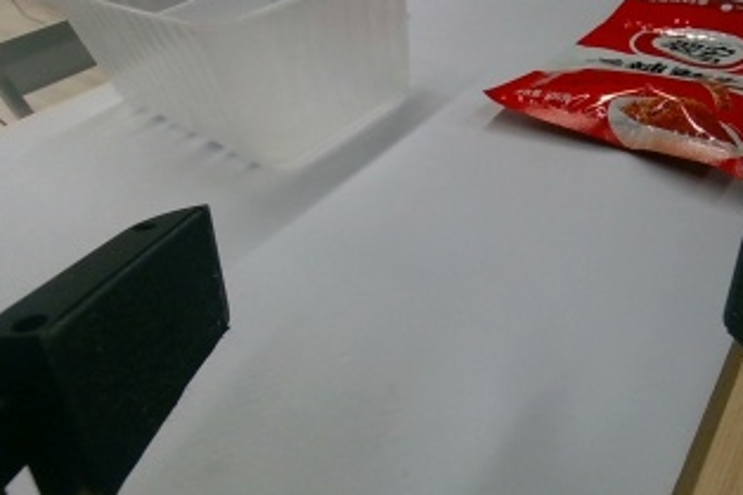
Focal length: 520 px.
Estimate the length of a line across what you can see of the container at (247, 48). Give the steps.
Actual size ≈ 21.8 cm
Opposite edges: (94, 57), (408, 64)
Size in the image = sqrt((408 - 94)^2 + (64 - 57)^2) = 314 px
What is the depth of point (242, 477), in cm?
17.4
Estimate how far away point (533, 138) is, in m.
0.31
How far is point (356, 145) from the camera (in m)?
0.32
